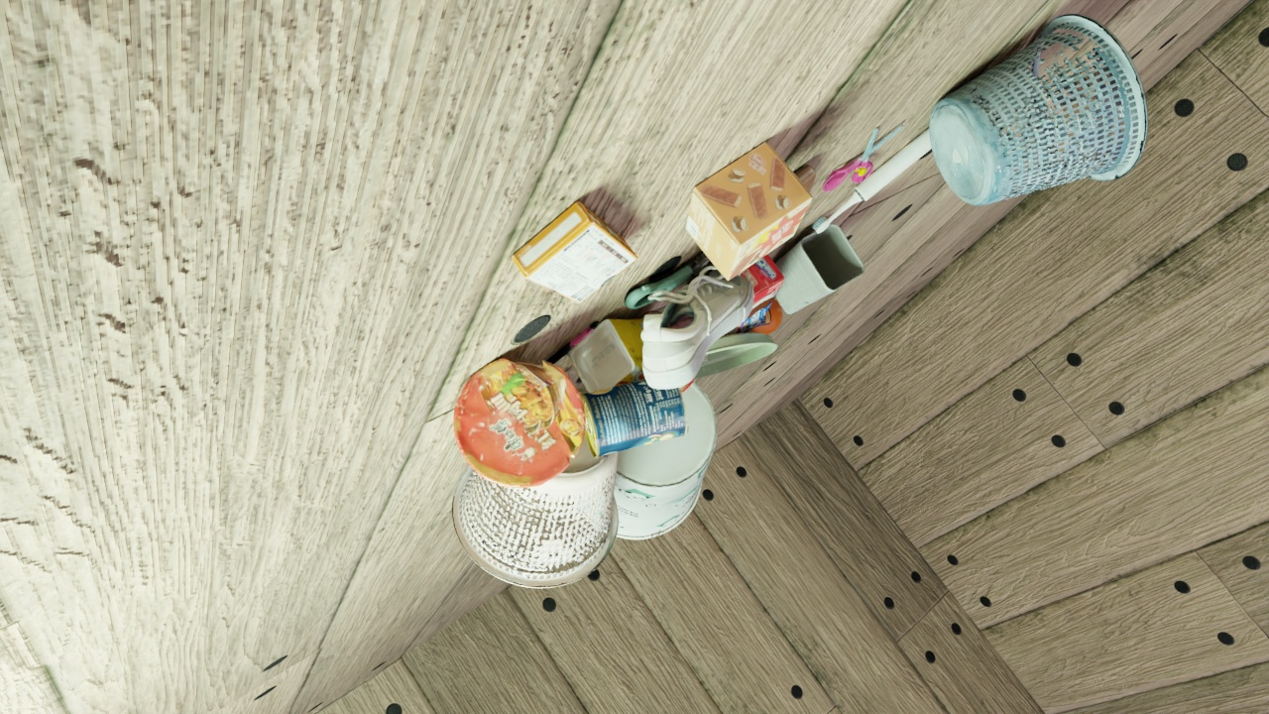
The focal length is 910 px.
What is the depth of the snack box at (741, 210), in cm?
93.4
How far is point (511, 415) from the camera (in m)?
0.942
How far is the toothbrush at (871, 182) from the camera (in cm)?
130.6
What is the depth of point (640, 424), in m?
1.010
